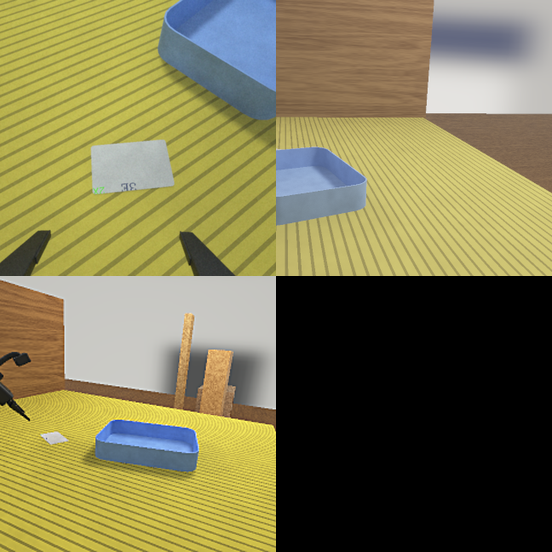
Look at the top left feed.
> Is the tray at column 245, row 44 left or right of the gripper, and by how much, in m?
right: 0.189 m
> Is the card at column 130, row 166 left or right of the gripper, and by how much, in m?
right: 0.012 m
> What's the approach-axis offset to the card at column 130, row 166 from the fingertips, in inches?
about 3.7 in
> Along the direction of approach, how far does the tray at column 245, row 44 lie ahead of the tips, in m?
about 0.224 m
